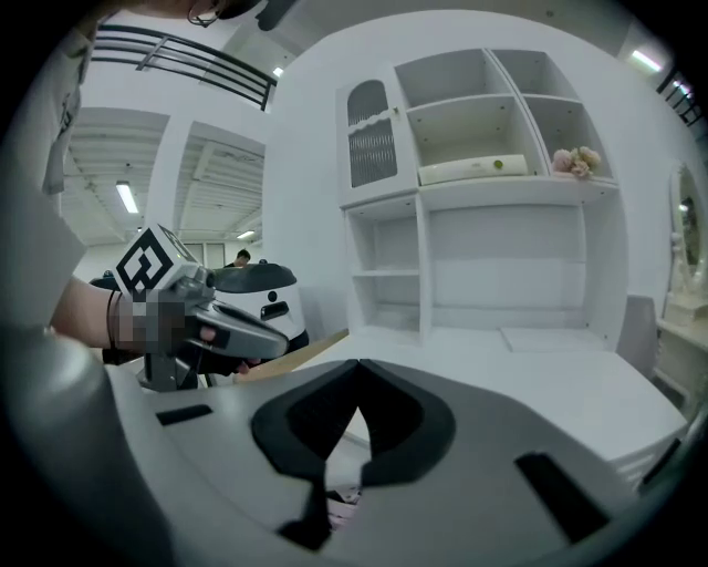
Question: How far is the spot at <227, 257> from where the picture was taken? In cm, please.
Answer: About 518.5 cm from the camera.

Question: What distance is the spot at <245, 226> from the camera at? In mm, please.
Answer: I'd estimate 4416 mm.

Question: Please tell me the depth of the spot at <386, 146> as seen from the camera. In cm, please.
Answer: Maybe 46.9 cm.

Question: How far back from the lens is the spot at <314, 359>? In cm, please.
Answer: Looks like 48.6 cm.

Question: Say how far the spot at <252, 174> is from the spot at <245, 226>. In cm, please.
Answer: Around 288.6 cm.

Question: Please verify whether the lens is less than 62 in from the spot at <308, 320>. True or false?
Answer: True

